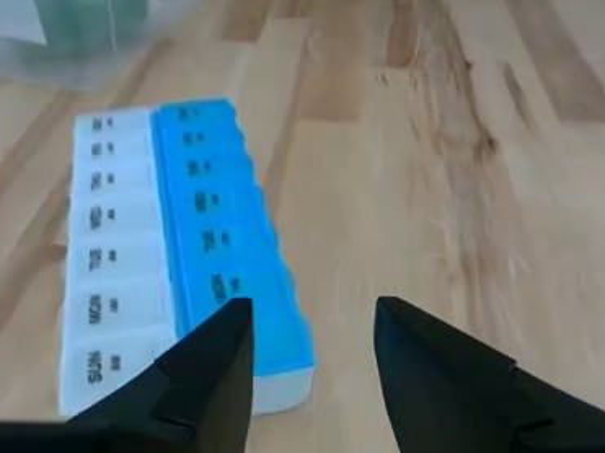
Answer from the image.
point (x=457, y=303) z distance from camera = 25.5 centimeters.
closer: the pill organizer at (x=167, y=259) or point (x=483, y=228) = The pill organizer at (x=167, y=259).
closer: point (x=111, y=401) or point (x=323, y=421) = Point (x=111, y=401).
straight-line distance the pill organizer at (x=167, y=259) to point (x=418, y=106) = 23.4 centimeters.
